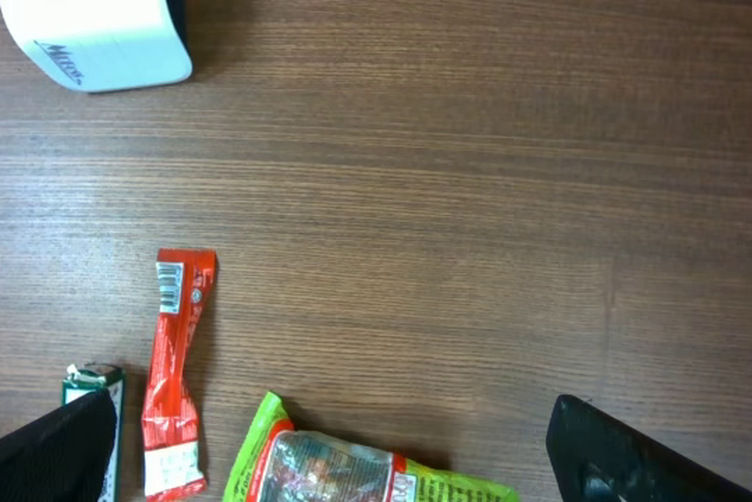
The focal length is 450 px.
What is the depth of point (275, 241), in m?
0.284
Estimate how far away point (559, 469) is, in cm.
9.1
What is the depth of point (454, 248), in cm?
27.8
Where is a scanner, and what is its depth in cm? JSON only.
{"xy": [99, 39], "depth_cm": 24.2}
